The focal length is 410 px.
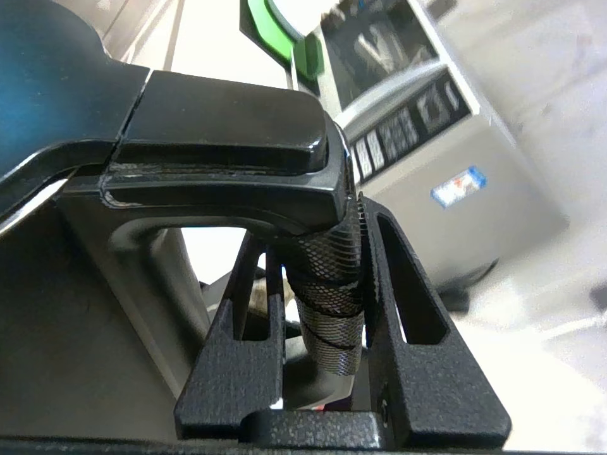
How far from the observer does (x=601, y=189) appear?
688mm

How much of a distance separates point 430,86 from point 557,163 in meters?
0.356

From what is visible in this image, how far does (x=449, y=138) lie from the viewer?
1.683 feet

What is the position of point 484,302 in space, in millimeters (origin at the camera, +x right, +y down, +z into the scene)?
(337, 140, 775)

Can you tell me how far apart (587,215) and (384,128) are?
1.300 ft

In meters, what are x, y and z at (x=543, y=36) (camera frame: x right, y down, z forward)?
(0.471, -0.377, 0.820)

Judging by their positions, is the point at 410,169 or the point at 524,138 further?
the point at 524,138

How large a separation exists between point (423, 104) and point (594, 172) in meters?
0.372

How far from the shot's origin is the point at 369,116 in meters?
0.588

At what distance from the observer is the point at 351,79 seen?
0.657 metres

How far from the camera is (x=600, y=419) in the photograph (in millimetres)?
628

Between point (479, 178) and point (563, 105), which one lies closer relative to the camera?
point (479, 178)

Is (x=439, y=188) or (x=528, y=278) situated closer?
(x=439, y=188)

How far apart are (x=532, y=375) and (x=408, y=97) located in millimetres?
491

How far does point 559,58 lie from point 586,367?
55.4 cm

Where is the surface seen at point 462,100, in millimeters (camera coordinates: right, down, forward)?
(191, -153, 500)

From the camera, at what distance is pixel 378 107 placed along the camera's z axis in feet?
1.892

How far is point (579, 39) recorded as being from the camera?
0.765 metres

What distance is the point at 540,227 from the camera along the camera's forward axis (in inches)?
26.82

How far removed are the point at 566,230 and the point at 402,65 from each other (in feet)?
1.343

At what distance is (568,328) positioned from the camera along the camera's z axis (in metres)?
0.673
